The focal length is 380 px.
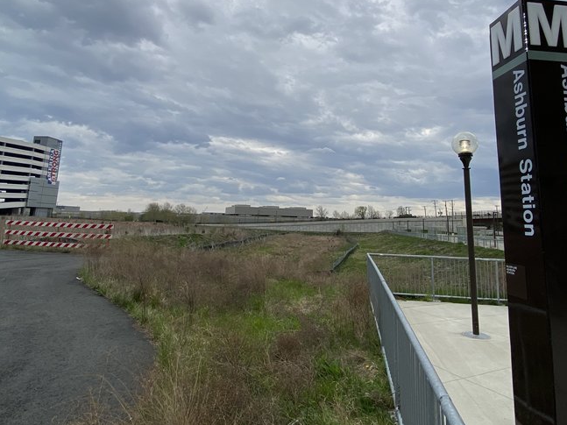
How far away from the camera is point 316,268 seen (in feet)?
61.3

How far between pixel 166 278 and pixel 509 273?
8758 millimetres

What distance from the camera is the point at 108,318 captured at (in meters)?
7.89

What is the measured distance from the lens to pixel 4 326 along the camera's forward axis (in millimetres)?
6999

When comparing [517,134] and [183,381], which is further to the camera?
[183,381]

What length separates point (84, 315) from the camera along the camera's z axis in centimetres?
801

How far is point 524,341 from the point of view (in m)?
2.84

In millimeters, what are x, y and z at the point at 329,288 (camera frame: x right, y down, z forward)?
(1515, 2485, 12265)

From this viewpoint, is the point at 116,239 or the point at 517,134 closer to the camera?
the point at 517,134

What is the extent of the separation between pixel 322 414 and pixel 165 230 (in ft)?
108

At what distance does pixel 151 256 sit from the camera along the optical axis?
13637 mm

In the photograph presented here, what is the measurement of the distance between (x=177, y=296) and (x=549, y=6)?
27.3 ft

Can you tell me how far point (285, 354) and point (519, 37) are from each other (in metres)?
4.75

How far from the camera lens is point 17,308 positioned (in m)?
8.28

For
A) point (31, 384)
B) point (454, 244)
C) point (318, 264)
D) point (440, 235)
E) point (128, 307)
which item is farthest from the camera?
point (440, 235)

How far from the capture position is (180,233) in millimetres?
34785

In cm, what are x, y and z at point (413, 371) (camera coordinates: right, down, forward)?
(100, 123, 291)

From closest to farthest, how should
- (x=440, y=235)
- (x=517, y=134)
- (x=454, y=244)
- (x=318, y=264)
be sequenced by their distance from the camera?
(x=517, y=134) < (x=318, y=264) < (x=454, y=244) < (x=440, y=235)

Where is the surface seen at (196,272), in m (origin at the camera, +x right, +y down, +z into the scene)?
(-2.60, 1.83, 11.47)

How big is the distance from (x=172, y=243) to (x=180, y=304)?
55.9ft

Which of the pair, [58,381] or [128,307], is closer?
[58,381]

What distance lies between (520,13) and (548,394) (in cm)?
289

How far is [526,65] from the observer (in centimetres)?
286
